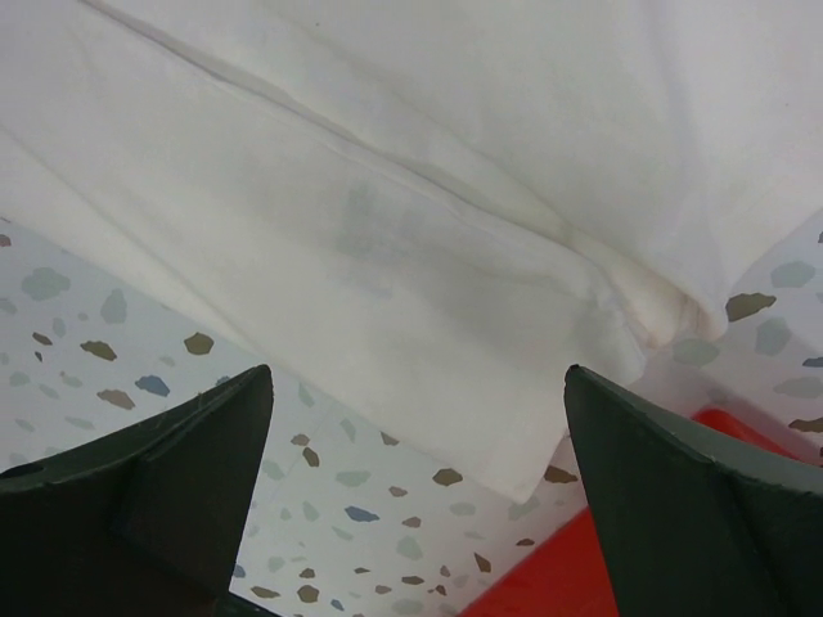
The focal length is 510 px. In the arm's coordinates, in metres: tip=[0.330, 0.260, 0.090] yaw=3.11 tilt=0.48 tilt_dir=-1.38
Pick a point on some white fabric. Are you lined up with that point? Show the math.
White fabric: pixel (430, 202)
Going straight down, the gripper lands at: (438, 286)
Offset right in the image ≈ -0.004 m
Offset up in the image ≈ 0.037 m
Image right, in the arm's axes = (cos(yaw), sin(yaw)) = (cos(3.11), sin(3.11)) = (-1.000, 0.032)
Image up, in the arm's axes = (-sin(yaw), cos(yaw)) = (-0.032, -1.000)
Move = offset right · image right + offset up · image up = -0.004 · (-1.000, 0.032) + 0.037 · (-0.032, -1.000) = (0.003, -0.037) m
Target = tip + move = (0.330, 0.260) + (0.003, -0.037) = (0.333, 0.223) m
Length of the move = √(0.003² + (-0.037)²) = 0.037 m
Lined up (within 0.02 m)? 0.037 ≥ 0.02, so no
